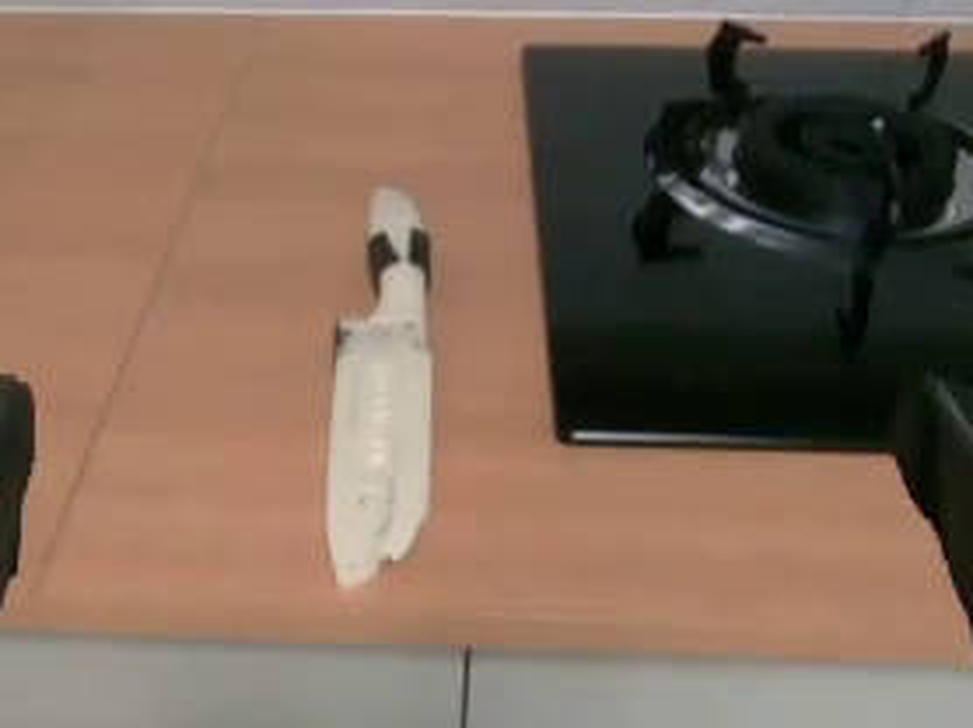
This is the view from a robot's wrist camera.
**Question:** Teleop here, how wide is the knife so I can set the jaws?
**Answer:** 4 cm wide.

